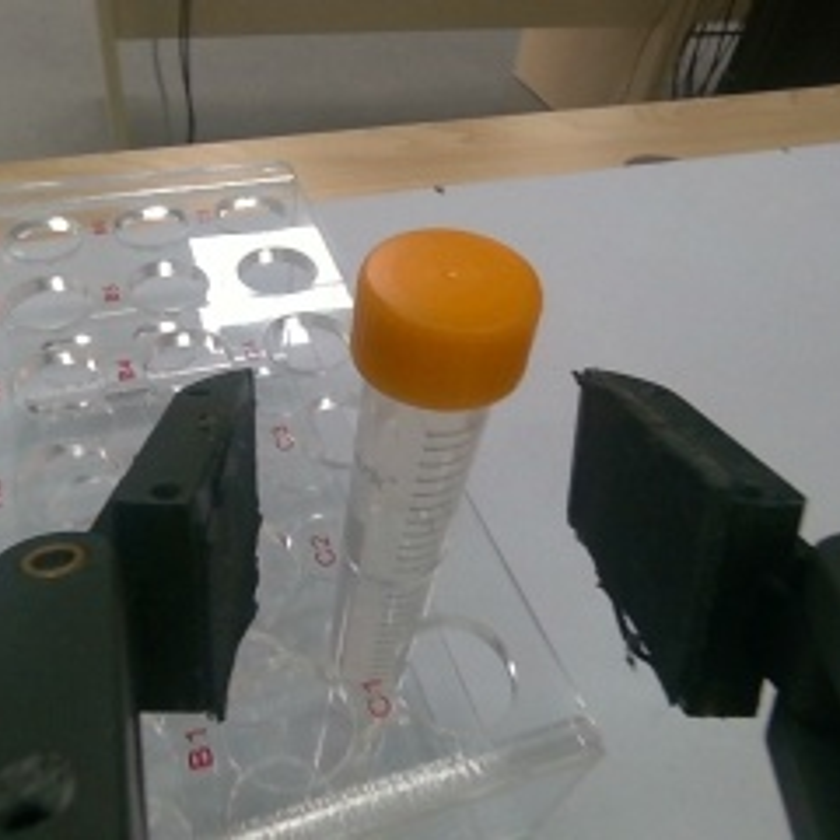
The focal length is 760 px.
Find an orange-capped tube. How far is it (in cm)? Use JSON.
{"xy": [446, 288], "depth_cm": 8.3}
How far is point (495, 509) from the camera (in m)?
0.216
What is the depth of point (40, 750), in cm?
5.0
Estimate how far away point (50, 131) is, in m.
1.809
